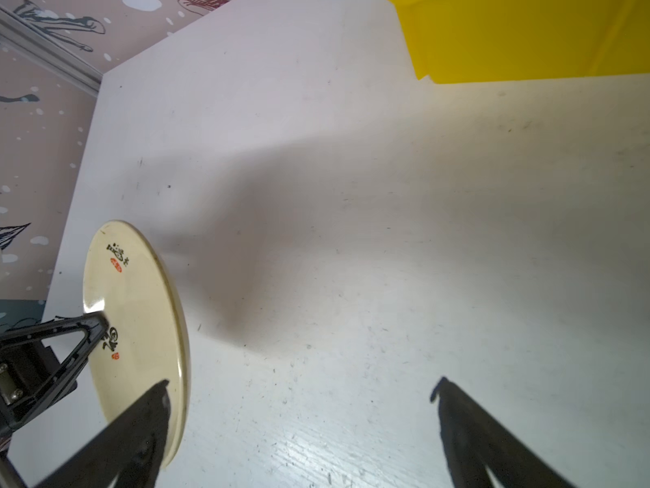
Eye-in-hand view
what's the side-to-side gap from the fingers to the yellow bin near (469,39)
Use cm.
10.2 cm to the right.
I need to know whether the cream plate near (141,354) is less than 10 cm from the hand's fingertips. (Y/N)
N.
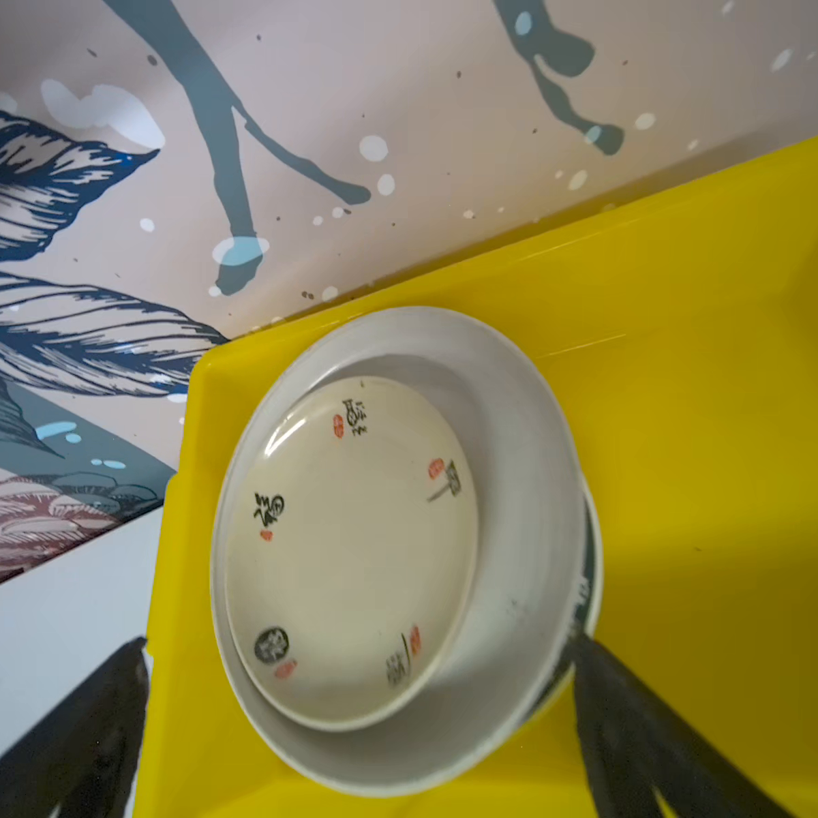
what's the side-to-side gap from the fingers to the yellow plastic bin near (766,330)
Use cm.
23.2 cm to the right.
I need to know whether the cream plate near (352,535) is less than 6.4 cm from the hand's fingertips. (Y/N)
N.
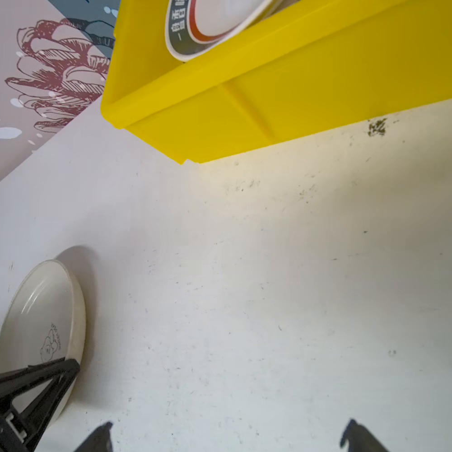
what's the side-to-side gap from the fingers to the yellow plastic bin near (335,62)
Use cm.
5.9 cm to the right.
